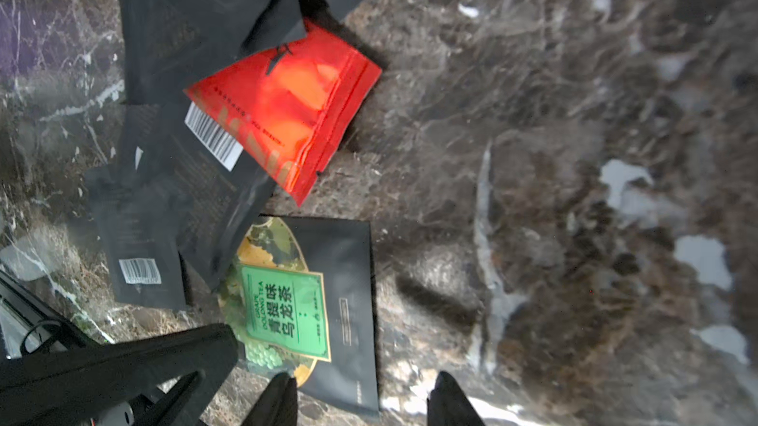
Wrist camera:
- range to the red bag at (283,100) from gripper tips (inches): 3.5
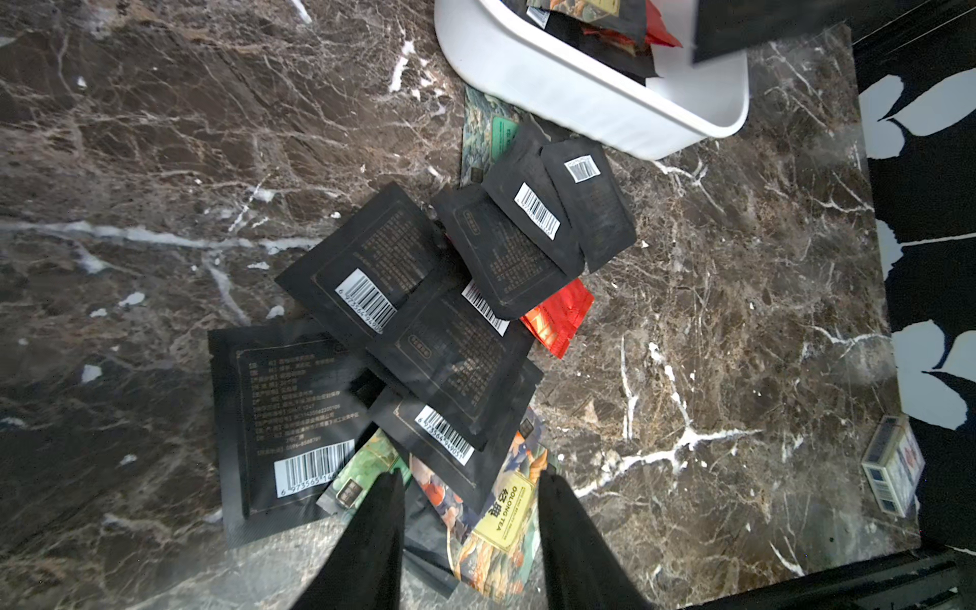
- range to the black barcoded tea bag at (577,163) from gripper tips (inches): 8.8
